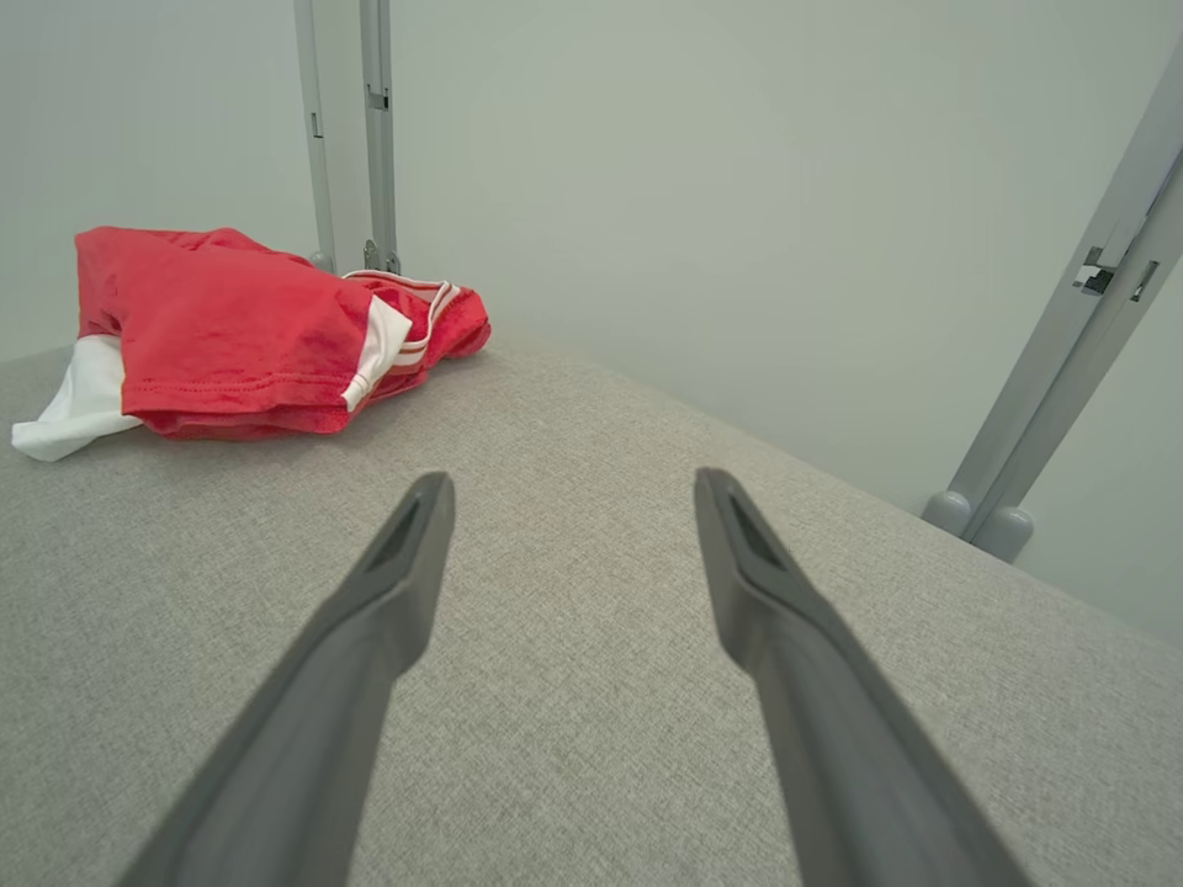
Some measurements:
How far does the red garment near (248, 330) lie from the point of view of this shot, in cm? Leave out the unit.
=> 32.5
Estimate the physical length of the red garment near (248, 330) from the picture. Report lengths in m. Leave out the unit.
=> 0.270
